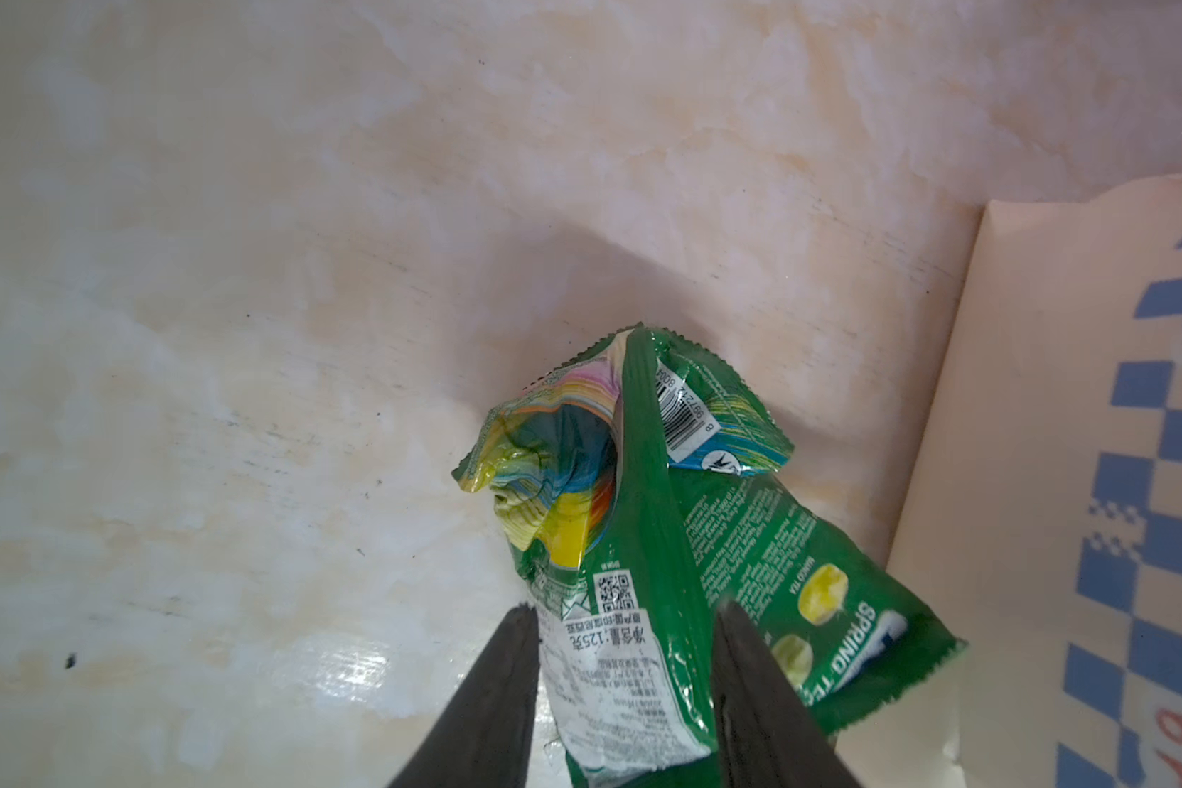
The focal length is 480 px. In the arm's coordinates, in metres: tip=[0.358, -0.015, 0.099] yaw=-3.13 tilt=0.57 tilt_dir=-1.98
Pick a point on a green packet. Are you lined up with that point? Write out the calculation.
Green packet: at (668, 548)
Where the gripper would land: (590, 581)
Offset right in the image ≈ 0.018 m
Offset up in the image ≈ 0.009 m
Image right, in the arm's axes = (cos(yaw), sin(yaw)) = (cos(-3.13), sin(-3.13)) = (-1.000, -0.012)
Image up, in the arm's axes = (-sin(yaw), cos(yaw)) = (0.012, -1.000)
Move = offset right * image right + offset up * image up = 0.018 * (-1.000, -0.012) + 0.009 * (0.012, -1.000) = (-0.018, -0.009) m
New position = tip + move = (0.358, -0.015) + (-0.018, -0.009) = (0.340, -0.024) m
Distance to move = sqrt((-0.018)^2 + (-0.009)^2) = 0.02012 m
Lined up (within 0.02 m)? 0.02012 >= 0.02, so no
